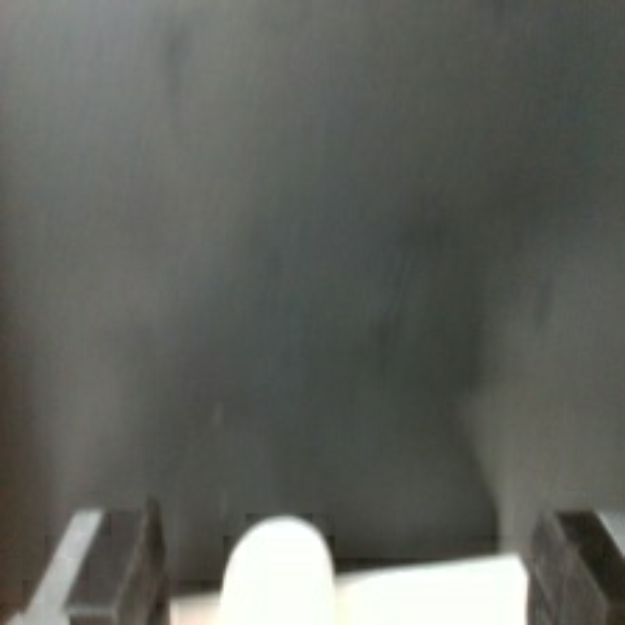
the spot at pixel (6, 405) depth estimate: 9.6 cm.
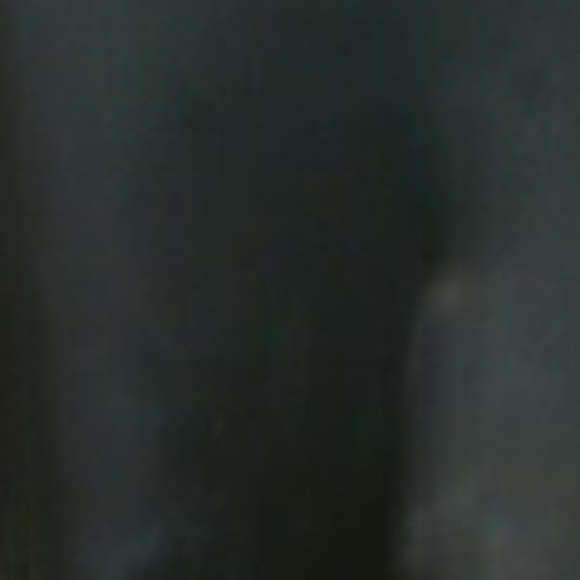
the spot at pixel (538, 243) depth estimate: 17.5 cm.
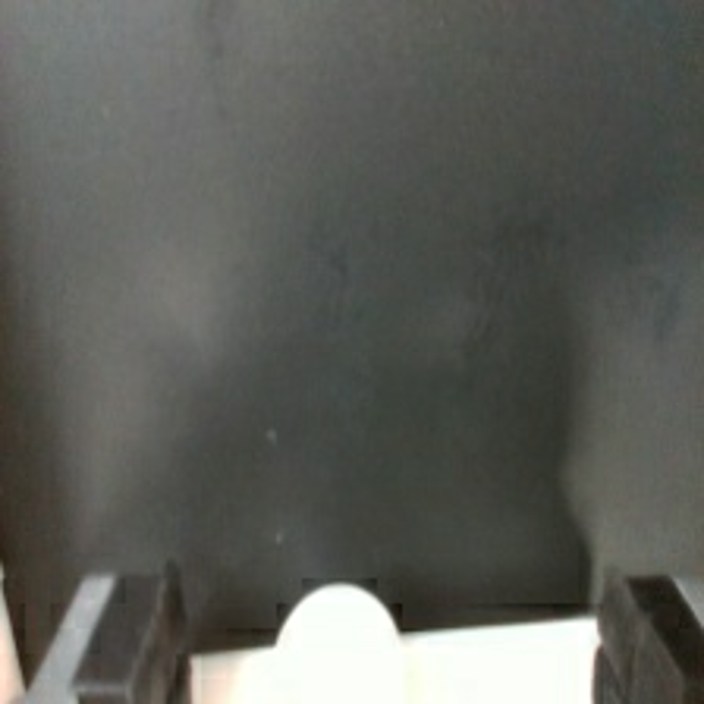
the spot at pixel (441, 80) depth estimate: 8.5 cm.
